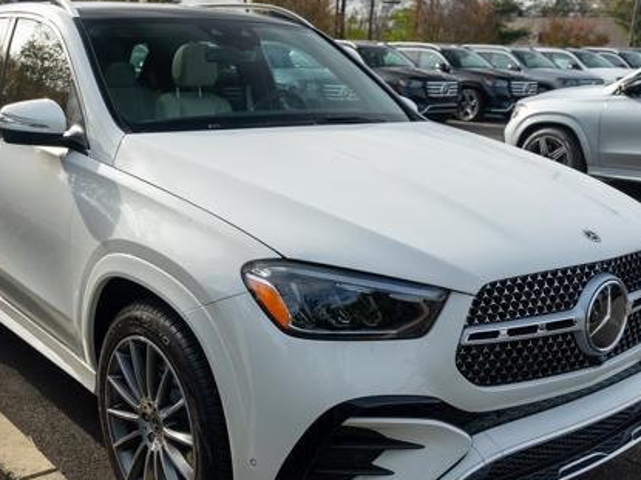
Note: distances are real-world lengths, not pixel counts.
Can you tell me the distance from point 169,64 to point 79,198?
88cm

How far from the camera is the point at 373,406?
85.7 inches

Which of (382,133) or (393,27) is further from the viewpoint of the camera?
(393,27)

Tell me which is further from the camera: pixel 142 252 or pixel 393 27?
pixel 393 27

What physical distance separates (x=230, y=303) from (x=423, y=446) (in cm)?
66

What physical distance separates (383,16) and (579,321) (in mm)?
48314

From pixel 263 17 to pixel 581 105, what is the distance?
582cm

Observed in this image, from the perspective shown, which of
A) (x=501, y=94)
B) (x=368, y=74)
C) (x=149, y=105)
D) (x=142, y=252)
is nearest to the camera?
(x=142, y=252)

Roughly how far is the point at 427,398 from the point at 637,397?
0.90 metres

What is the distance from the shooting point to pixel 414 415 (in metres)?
2.21

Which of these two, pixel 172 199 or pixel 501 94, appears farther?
pixel 501 94

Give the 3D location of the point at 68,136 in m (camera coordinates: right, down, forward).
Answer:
(-0.96, -0.39, 3.09)

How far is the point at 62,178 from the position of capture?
3121 mm

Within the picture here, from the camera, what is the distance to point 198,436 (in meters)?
2.40

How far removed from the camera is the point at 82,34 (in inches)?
136

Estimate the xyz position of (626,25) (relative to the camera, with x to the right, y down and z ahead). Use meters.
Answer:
(22.62, -15.90, 62.38)

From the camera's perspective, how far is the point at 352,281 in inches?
89.0

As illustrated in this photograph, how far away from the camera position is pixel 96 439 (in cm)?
342

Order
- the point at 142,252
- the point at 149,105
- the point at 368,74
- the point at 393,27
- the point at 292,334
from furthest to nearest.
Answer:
the point at 393,27 → the point at 368,74 → the point at 149,105 → the point at 142,252 → the point at 292,334

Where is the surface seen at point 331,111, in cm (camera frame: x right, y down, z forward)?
(5, -59, 379)

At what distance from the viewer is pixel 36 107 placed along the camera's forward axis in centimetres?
302

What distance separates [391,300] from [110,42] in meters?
1.94

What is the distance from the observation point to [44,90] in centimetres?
353
